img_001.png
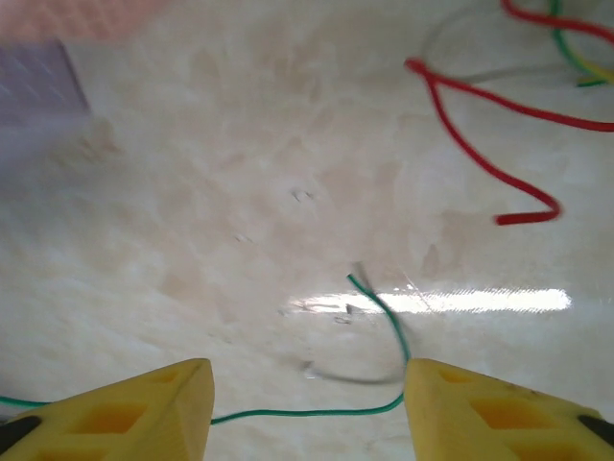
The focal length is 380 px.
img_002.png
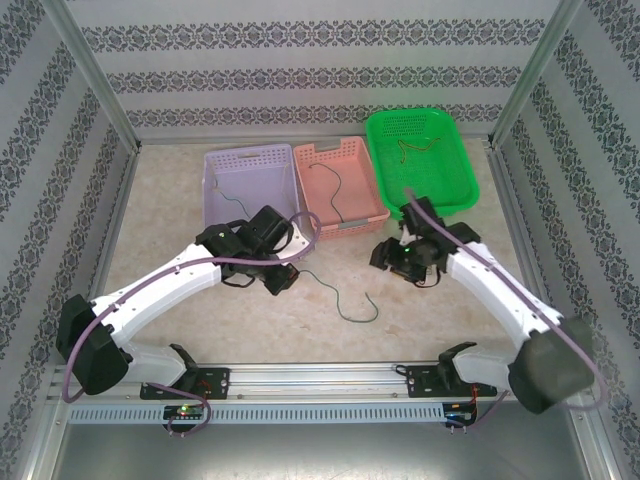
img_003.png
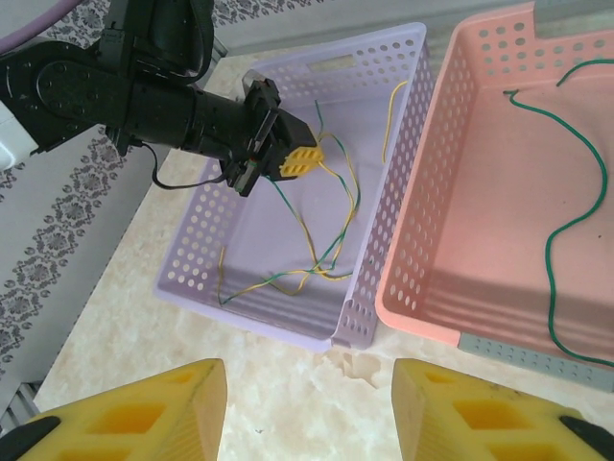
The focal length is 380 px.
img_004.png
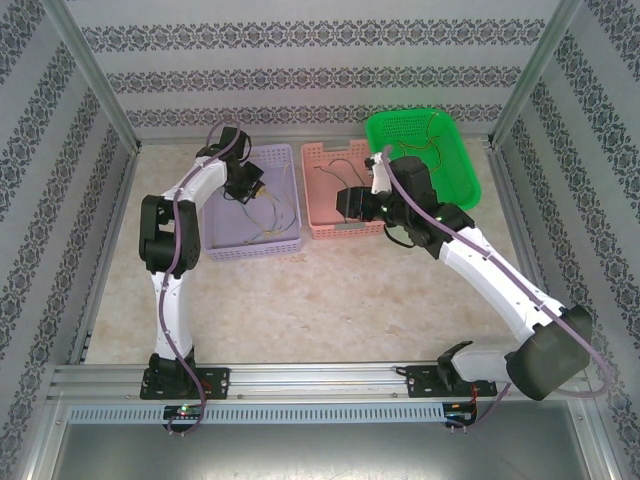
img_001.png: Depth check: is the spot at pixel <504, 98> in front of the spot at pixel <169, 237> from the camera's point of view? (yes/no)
Yes
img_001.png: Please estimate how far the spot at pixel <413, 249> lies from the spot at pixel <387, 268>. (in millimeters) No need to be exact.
I'd say 18 millimeters.
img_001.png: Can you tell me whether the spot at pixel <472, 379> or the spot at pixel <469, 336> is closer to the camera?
the spot at pixel <472, 379>
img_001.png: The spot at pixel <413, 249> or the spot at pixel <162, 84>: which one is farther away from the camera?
I'd go with the spot at pixel <162, 84>.
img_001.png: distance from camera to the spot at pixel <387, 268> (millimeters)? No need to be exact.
The depth is 201 millimeters.
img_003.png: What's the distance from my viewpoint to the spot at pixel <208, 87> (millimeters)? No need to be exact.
Approximately 736 millimeters.
